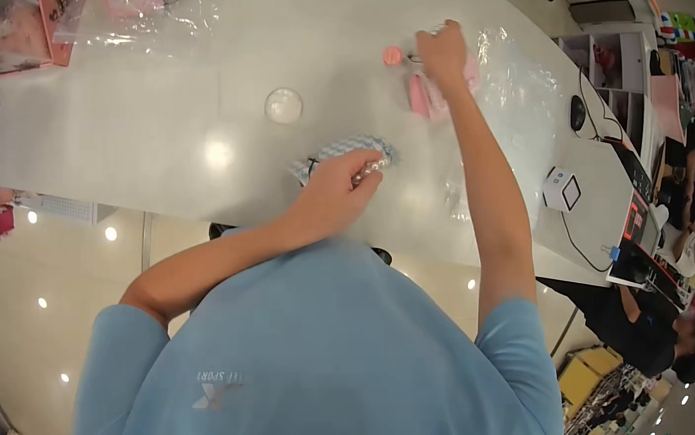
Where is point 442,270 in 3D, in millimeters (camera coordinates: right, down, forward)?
(448, 240, 1366)

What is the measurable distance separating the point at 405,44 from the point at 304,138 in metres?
0.298

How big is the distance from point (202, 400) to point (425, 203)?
1.813 feet

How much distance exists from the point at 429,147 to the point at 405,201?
0.124 meters

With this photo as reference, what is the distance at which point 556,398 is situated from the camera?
0.190 metres

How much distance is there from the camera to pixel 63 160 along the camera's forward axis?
360mm

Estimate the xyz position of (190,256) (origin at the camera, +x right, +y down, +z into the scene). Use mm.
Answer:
(-179, 44, 314)

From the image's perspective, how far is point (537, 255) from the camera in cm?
69.3

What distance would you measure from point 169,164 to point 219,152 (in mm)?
89

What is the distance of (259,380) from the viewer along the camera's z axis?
19.0 cm

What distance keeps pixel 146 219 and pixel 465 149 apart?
54.85 inches

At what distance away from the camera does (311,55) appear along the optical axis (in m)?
0.478

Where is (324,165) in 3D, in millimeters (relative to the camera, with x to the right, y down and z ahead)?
(-25, -57, 336)

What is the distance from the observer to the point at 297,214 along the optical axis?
0.337 metres

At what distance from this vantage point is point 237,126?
0.470m

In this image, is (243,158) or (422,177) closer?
(243,158)

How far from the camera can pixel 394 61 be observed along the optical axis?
0.498 m

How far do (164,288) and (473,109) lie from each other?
0.462 m

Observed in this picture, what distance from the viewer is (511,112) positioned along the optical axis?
63.9 cm
